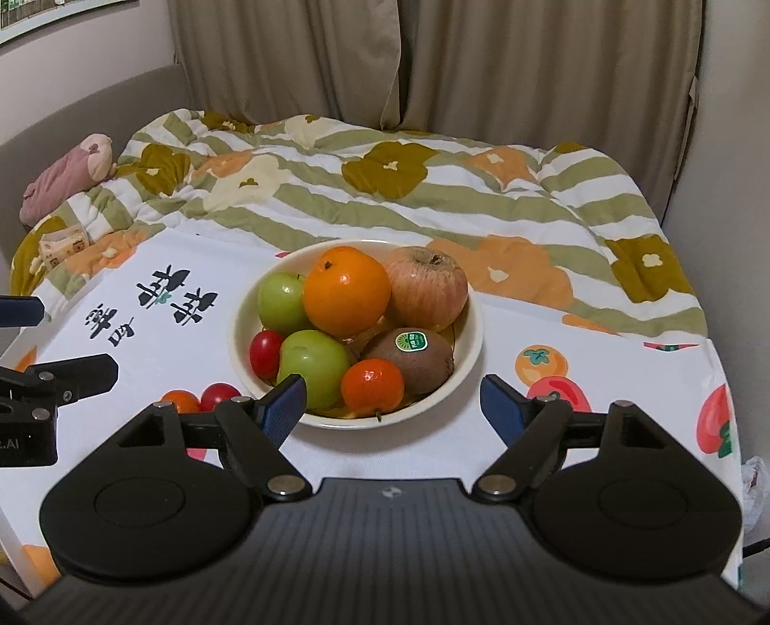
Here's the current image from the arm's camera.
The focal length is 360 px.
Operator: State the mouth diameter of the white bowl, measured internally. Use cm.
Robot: 18.8 centimetres.
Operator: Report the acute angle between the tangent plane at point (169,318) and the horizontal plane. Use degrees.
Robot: 0°.
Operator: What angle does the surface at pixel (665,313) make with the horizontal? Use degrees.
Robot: 29°.
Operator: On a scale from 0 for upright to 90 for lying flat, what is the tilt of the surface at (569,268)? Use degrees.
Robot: 83°.
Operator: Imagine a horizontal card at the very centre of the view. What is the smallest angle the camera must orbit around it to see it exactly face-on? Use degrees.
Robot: 45°.
